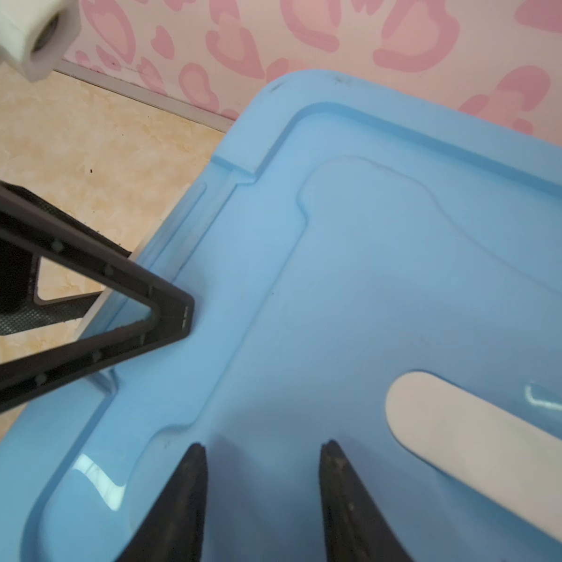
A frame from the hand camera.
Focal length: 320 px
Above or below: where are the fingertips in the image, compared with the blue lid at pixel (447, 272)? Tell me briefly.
In the image, the fingertips are below the blue lid at pixel (447, 272).
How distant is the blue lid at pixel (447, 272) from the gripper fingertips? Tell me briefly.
Straight-line range from the fingertips to the blue lid at pixel (447, 272): 92 mm.
